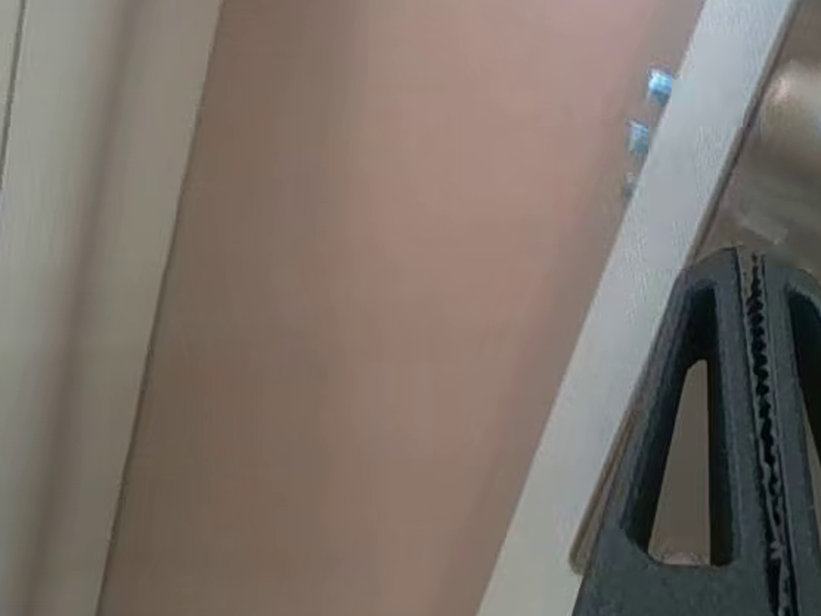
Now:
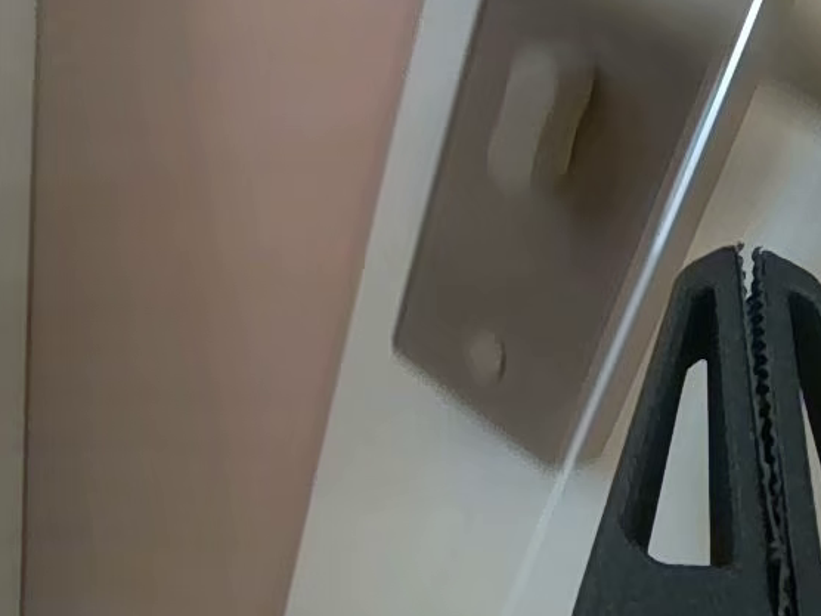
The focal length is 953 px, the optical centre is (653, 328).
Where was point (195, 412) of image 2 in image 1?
[298, 595]
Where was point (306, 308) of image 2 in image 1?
[440, 492]
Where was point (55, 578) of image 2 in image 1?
out of view
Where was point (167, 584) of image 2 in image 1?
out of view
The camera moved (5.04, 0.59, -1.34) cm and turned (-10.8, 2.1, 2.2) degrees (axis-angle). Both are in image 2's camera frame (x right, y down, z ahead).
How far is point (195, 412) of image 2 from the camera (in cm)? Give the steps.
Same point in image 1: (298, 595)
Lens distortion: small
With the camera's turn undone = (298, 595) rotated by (10.8, -2.1, -2.2) degrees = (278, 425)
Shift in x = 278 - 195 = 83 px
Pixels from centre = 278 - 653 = -375 px
Depth = (focal length * move right - pixels from centre * move ahead) / shift = (953 * 5.04 - (-375) * (-1.34)) / 83 = (4803.12 - 502.5) / 83 = 4300.62 / 83 = 51.8 cm
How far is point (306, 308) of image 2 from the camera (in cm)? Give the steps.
Same point in image 1: (440, 492)
Lens distortion: small
With the camera's turn undone = (440, 492) rotated by (10.8, -2.1, -2.2) degrees = (409, 320)
Shift in x = 409 - 306 = 103 px
Pixels from centre = 409 - 653 = -244 px
Depth = (focal length * move right - pixels from centre * move ahead) / shift = (953 * 5.04 - (-244) * (-1.34)) / 103 = (4803.12 - 326.96) / 103 = 4476.16 / 103 = 43.5 cm
